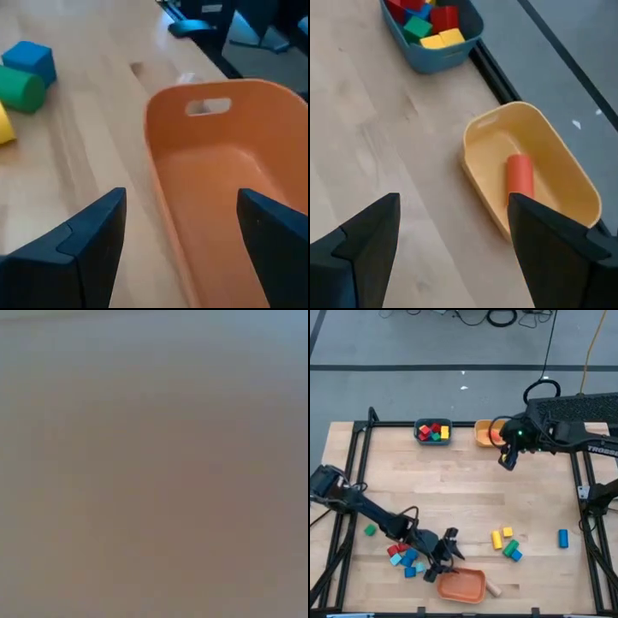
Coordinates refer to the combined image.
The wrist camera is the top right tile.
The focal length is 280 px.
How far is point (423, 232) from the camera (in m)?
0.307
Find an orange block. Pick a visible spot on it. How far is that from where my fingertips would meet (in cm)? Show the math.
Where the fingertips would meet: pixel (455, 202), depth ≈ 10.9 cm
Orange block: pixel (519, 174), depth ≈ 32.2 cm
Ahead = object depth − fingertip depth = 32.2 − 10.9 = 21.3 cm
Right of the fingertips ≈ 9.5 cm
Down from the fingertips ≈ 0.5 cm
Distance = √(ahead² + right² + down²) = √(21.3² + 9.5² + 0.5²) = 23.3 cm
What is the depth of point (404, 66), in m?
0.384
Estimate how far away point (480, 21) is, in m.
0.355
